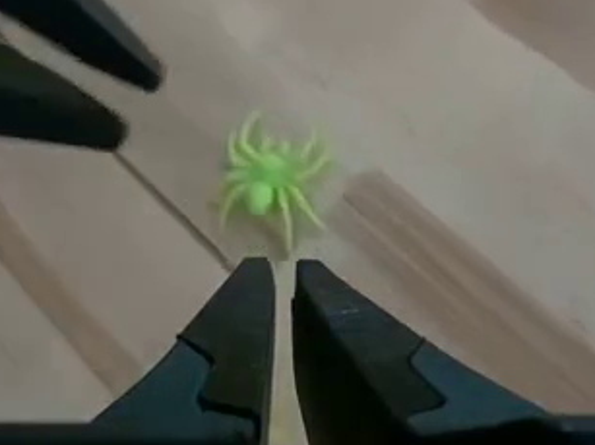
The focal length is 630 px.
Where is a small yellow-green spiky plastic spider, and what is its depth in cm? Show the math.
Pixel: (278, 169)
Edge pixels: (226, 177), (308, 187)
Apparent size = sqrt((308 - 226)^2 + (187 - 177)^2) = 83 px
True size: about 2.1 cm
Distance from the camera = focal length * true size / apparent size = 630 * 2.1 / 83 = 15.9 cm
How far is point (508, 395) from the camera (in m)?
0.063
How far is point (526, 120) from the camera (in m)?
0.143
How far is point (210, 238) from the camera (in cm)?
15.9
